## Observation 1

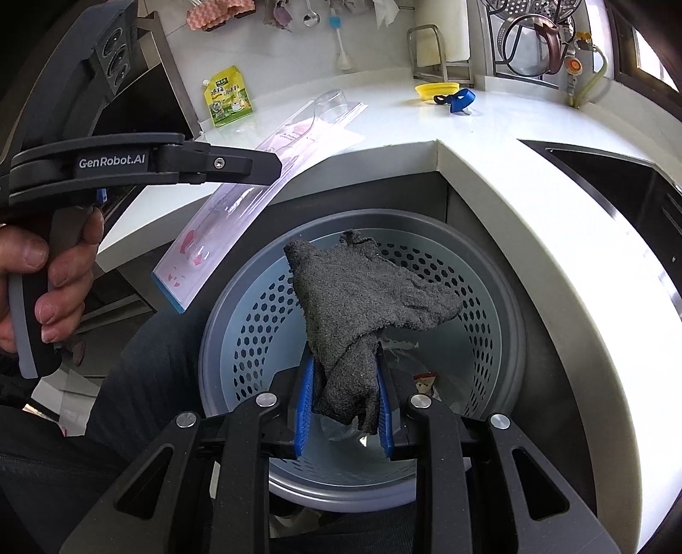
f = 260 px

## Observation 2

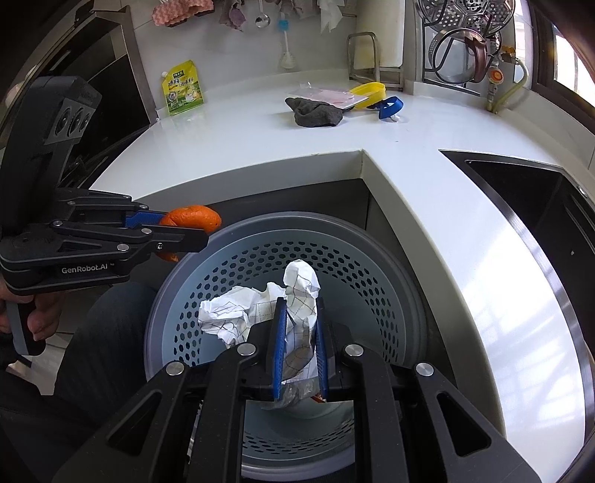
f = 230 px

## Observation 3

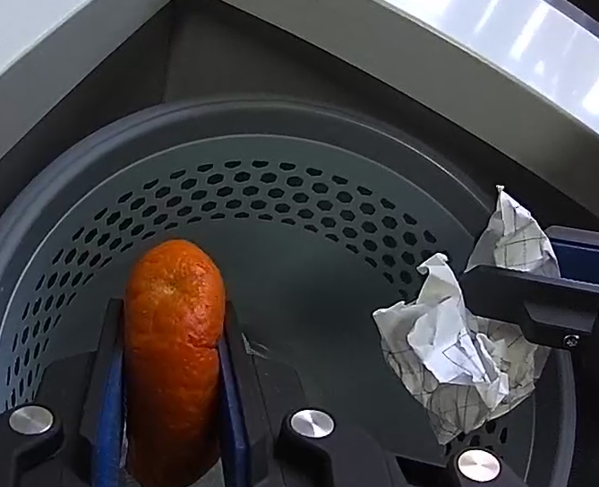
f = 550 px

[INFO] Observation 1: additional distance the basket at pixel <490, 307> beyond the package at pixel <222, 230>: 0.057 meters
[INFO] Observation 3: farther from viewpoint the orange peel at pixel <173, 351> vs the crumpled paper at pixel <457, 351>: The crumpled paper
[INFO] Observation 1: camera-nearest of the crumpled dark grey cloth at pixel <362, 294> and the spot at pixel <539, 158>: The crumpled dark grey cloth at pixel <362, 294>
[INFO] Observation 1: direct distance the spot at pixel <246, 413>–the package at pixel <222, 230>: 0.103 meters
